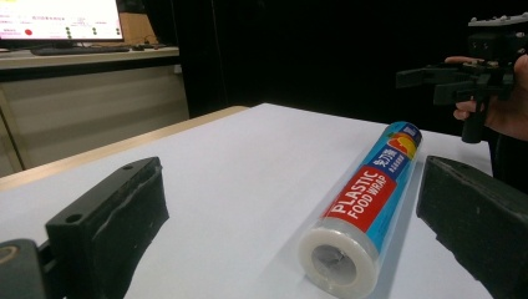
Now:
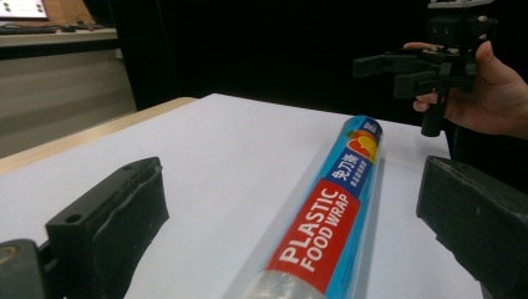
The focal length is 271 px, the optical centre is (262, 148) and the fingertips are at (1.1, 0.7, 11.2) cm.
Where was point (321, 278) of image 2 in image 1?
[363, 223]
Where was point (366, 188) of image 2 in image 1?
[403, 175]
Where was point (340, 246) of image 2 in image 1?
[378, 207]
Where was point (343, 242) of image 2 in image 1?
[380, 205]
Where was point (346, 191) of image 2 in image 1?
[384, 173]
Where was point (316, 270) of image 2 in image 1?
[359, 218]
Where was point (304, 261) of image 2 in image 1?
[349, 212]
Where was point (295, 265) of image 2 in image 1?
[343, 214]
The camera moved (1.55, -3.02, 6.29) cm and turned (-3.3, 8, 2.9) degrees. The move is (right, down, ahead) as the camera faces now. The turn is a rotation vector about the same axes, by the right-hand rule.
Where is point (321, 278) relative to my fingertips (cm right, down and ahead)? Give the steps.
Same point in image 1: (363, 223)
Lens distortion: small
With the camera's turn undone = (363, 223) rotated by (3.3, -8, -2.9) degrees = (324, 200)
Disparity in y = 200 - 278 = -78 px
Pixels from centre = 200 - 148 = 52 px
Depth = (focal length * move down - pixels from centre * move ahead) / disparity = (271 * (-3.02) - 52 * 6.29) / (-78) = (-818.42 - 327.08) / (-78) = -1145.5 / (-78) = 14.7 cm
Right of the camera = (x - centre x) * depth / focal length = (321 - 262) * 14.7 / 271 = 3.2 cm
Down from the camera = (y - centre y) * depth / focal length = (278 - 148) * 14.7 / 271 = 7.1 cm
From the fingertips = (right, down, depth) - fingertips = (3.2, 7.1, 14.7) - (1.1, 0.7, 11.2) = (2.1, 6.4, 3.5) cm
Between the fingers? no
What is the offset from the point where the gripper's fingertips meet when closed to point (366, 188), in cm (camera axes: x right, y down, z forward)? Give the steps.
Same point in image 1: (403, 175)
Lens distortion: small
With the camera's turn undone = (403, 175) rotated by (3.3, -8, -2.9) degrees = (358, 152)
Disparity in y = 152 - 188 = -36 px
Pixels from centre = 152 - 148 = 4 px
Depth = (focal length * move down - pixels from centre * move ahead) / disparity = (271 * (-3.02) - 4 * 6.29) / (-36) = (-818.42 - 25.16) / (-36) = -843.58 / (-36) = 23.4 cm
Right of the camera = (x - centre x) * depth / focal length = (366 - 262) * 23.4 / 271 = 9.0 cm
Down from the camera = (y - centre y) * depth / focal length = (188 - 148) * 23.4 / 271 = 3.5 cm
From the fingertips = (right, down, depth) - fingertips = (9.0, 3.5, 23.4) - (1.1, 0.7, 11.2) = (7.9, 2.8, 12.2) cm
Between the fingers? no
